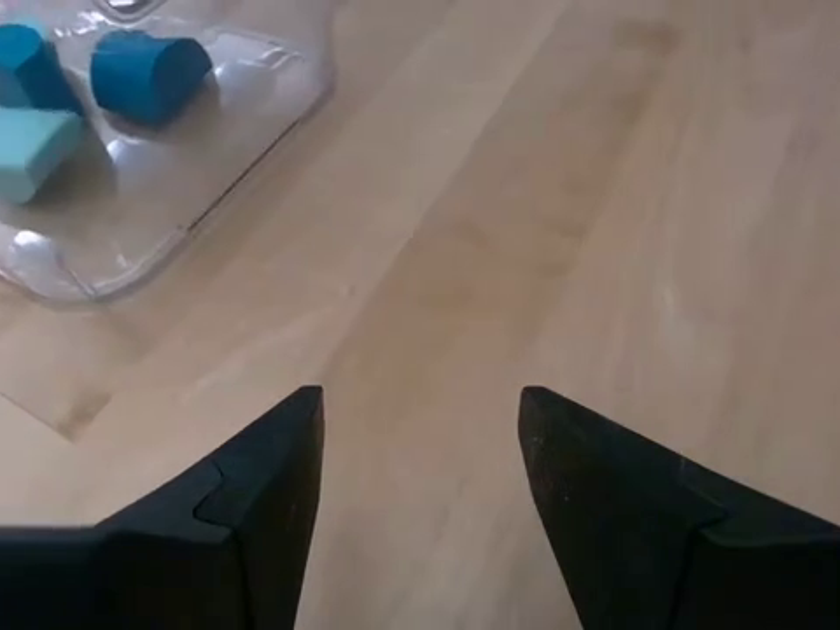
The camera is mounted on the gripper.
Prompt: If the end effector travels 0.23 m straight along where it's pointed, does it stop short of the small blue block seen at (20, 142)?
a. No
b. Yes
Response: a

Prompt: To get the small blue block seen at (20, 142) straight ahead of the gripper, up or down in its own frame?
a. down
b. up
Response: b

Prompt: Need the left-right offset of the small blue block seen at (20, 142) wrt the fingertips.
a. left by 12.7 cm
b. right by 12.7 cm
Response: a

